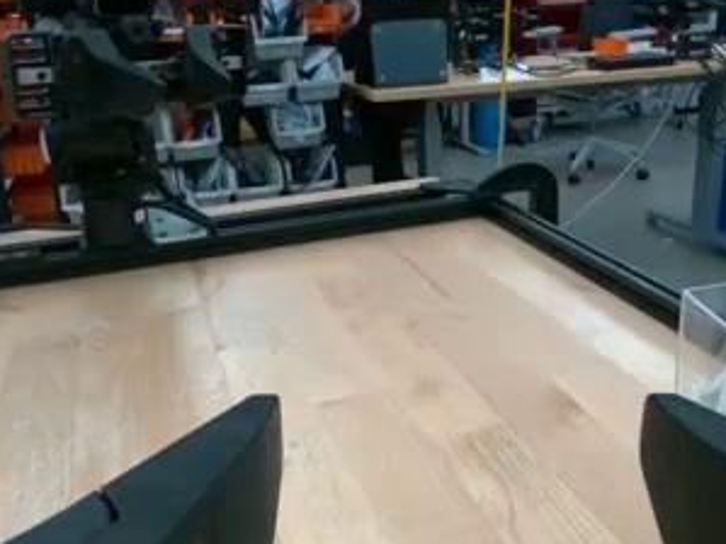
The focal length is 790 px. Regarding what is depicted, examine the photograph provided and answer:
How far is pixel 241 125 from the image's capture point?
234.3cm

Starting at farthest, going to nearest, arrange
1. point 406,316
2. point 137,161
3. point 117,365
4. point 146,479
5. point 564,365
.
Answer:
point 137,161
point 406,316
point 117,365
point 564,365
point 146,479

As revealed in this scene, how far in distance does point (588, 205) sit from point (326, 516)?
3484 mm

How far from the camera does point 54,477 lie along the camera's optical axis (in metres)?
0.418

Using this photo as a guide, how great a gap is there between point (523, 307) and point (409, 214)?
23.2 centimetres

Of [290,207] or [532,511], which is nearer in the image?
[532,511]

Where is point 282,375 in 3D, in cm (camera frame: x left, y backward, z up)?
(5.2, -51.2, -6.8)

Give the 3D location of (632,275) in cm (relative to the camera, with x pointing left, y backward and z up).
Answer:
(-20.7, -59.6, -0.3)

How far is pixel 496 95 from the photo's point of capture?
7.705 ft

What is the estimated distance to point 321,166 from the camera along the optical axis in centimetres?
240.7

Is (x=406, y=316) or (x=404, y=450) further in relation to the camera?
(x=406, y=316)

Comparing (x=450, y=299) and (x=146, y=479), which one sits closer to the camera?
(x=146, y=479)

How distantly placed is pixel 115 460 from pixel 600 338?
0.321m

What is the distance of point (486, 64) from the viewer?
2.613 metres

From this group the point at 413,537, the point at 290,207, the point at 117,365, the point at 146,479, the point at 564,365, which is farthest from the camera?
the point at 290,207

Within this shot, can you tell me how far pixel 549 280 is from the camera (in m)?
0.638

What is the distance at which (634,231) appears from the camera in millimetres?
3349

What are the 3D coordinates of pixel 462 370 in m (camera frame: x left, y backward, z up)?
(-0.064, -0.499, -0.063)

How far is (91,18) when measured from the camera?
0.567m

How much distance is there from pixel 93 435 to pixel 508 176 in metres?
0.508

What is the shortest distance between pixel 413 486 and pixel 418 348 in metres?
0.155

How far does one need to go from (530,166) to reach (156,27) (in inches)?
16.19

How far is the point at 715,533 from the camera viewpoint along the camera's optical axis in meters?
0.084
